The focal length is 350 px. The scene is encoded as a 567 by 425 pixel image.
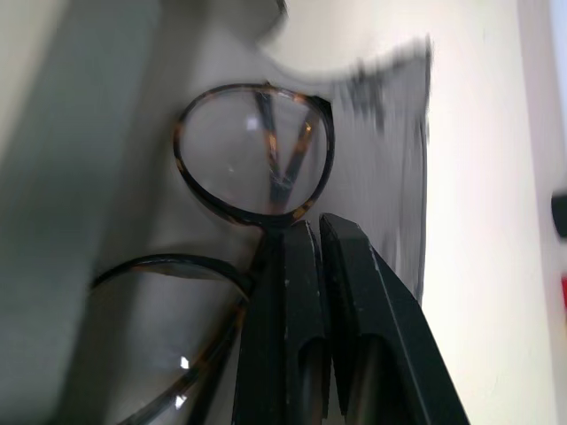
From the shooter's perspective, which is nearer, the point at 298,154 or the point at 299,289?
the point at 299,289

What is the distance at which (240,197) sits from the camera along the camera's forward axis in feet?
0.357

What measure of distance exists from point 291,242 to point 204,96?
0.208ft

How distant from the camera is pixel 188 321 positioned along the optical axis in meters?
0.092

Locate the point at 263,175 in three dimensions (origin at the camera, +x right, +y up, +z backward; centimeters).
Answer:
(-0.5, 1.2, -11.5)

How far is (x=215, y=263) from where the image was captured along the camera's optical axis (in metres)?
0.094

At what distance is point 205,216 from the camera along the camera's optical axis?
0.103 meters

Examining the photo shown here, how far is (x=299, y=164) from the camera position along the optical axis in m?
0.124

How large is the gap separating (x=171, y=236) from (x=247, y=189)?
2.8 centimetres

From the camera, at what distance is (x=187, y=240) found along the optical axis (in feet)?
0.319

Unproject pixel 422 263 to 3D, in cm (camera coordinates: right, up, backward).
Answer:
(6.9, -2.5, -16.8)

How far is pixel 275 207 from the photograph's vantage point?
11.3cm

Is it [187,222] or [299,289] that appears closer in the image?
[299,289]

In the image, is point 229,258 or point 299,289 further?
point 229,258

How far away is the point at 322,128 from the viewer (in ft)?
0.439
